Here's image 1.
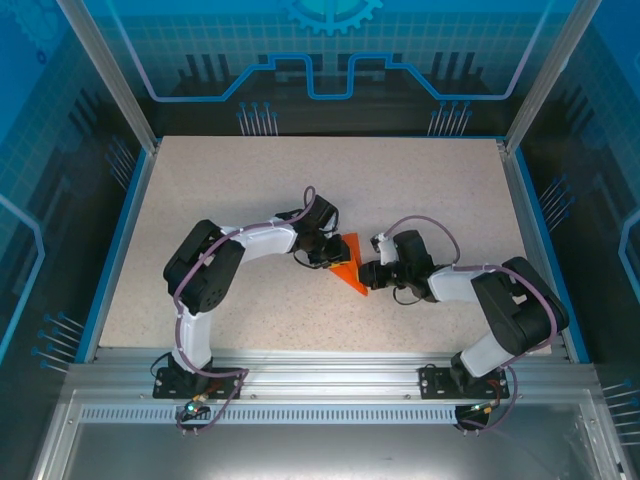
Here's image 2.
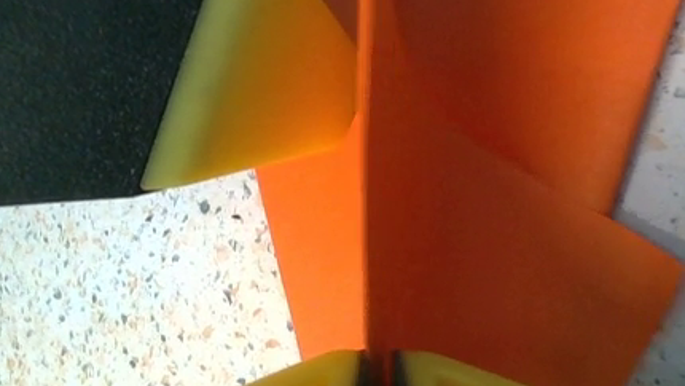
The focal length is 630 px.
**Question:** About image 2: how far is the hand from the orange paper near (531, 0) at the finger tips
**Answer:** 7.0 centimetres

